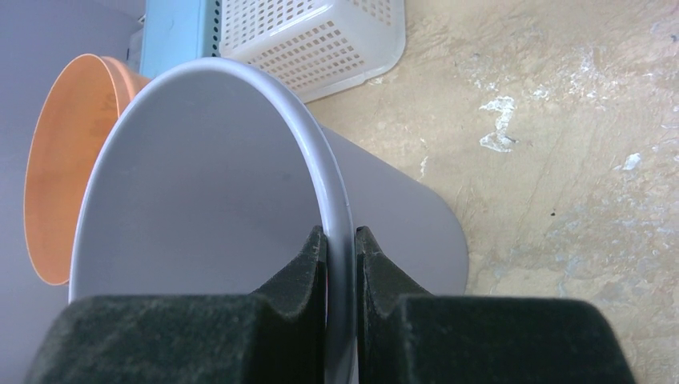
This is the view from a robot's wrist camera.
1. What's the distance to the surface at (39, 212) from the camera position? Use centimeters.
Around 40.3 cm
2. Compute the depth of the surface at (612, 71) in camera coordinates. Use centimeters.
Around 30.8 cm
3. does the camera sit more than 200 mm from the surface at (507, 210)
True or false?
True
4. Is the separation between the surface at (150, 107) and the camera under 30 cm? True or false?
True
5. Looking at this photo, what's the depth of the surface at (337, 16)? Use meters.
Around 0.376 m
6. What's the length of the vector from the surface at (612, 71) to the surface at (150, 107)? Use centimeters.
Around 38.0 cm
